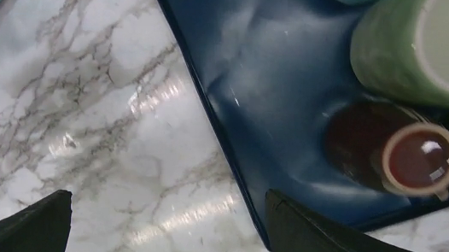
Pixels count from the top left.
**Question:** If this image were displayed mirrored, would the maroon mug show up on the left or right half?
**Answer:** left

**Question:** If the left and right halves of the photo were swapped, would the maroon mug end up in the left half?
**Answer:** yes

